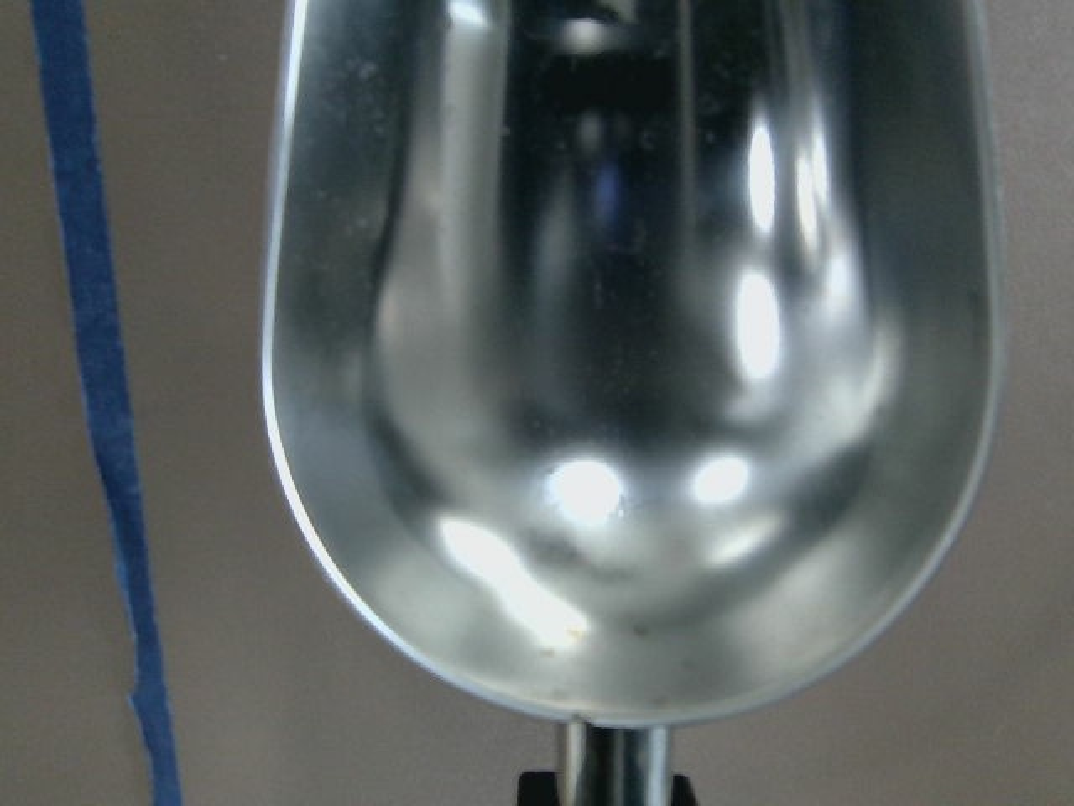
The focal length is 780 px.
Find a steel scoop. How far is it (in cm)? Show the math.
Position in the image: (631, 326)
Endpoints: (265, 403), (994, 403)
Apparent span = 994 - 265 = 729 px
Physical span: about 14.1 cm
Depth = focal length * physical span / apparent span = 780 * 14.1 / 729 = 15.1 cm
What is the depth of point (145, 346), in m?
0.163
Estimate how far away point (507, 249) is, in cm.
13.9
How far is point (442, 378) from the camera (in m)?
0.141
